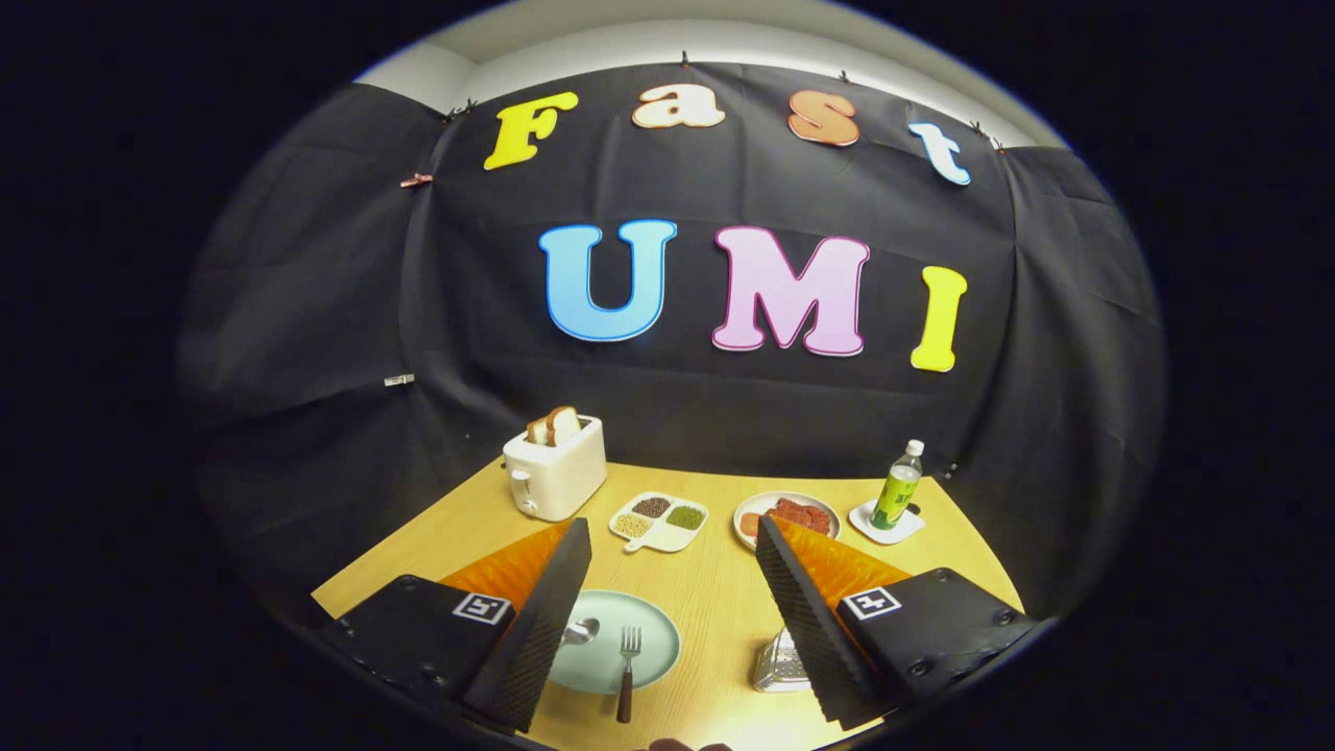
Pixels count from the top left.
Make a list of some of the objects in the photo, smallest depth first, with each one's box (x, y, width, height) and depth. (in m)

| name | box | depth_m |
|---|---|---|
| green bottle | [871, 440, 53, 90] | 0.476 |
| white coaster | [849, 499, 76, 45] | 0.510 |
| white divided dish | [608, 492, 100, 61] | 0.540 |
| white toaster | [503, 415, 104, 107] | 0.540 |
| red meat | [766, 498, 64, 36] | 0.554 |
| bread slice | [547, 406, 34, 39] | 0.634 |
| blue letter | [538, 219, 138, 123] | 0.741 |

